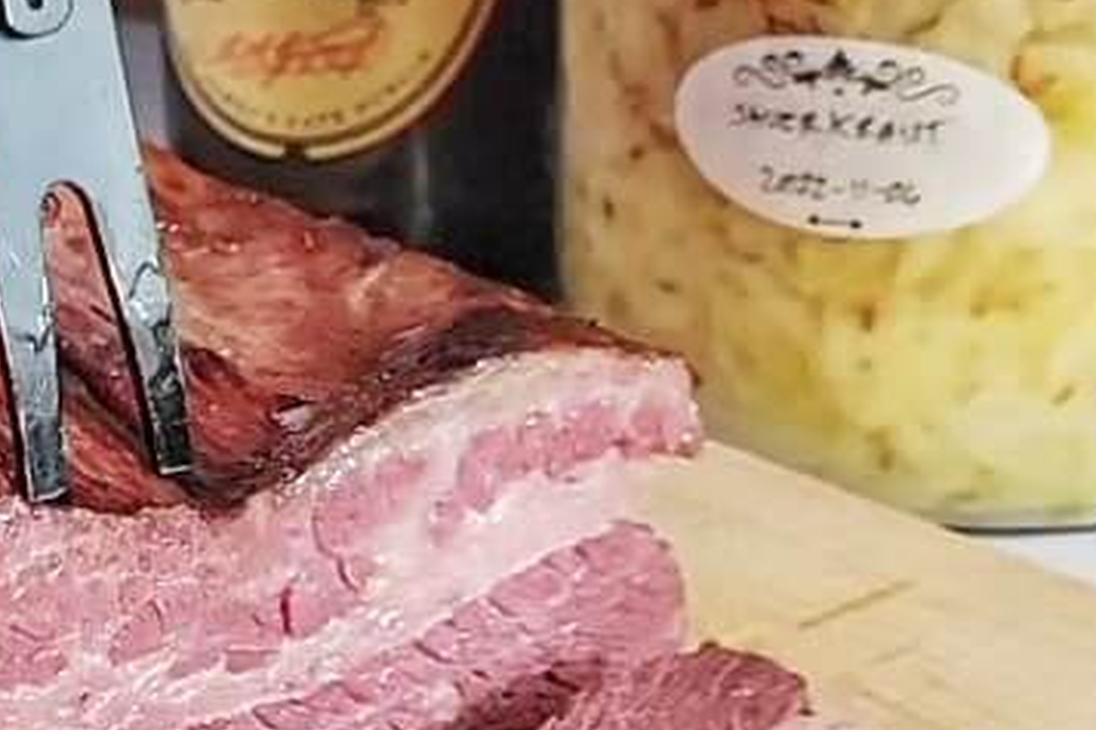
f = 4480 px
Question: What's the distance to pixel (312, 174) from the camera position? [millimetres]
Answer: 743

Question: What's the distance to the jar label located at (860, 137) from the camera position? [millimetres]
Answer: 648

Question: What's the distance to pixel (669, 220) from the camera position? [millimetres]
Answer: 681

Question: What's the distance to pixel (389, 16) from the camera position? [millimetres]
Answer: 722

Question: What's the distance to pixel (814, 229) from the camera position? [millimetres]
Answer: 659

